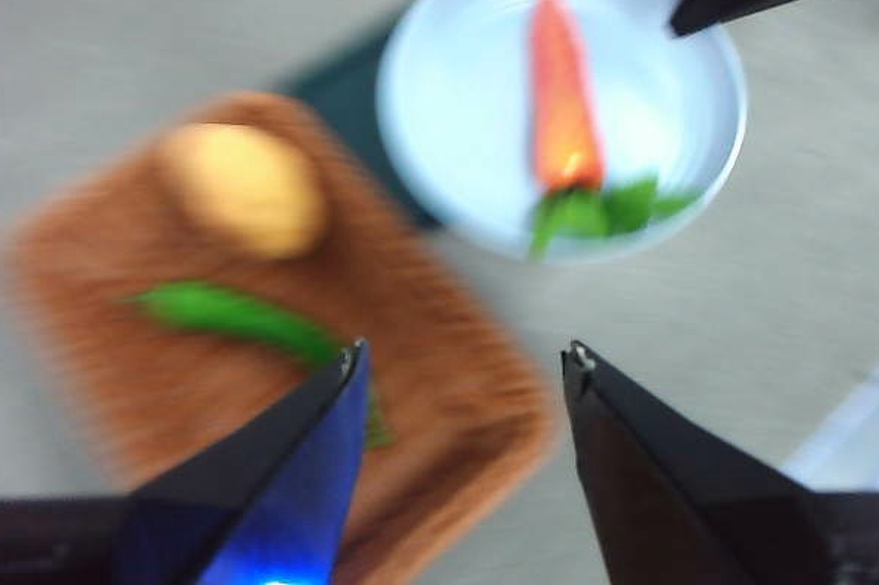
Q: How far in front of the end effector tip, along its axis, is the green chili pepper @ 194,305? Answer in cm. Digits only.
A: 24.4
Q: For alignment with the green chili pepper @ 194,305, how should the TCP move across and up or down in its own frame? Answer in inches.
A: left: 6.4 and down: 4.4
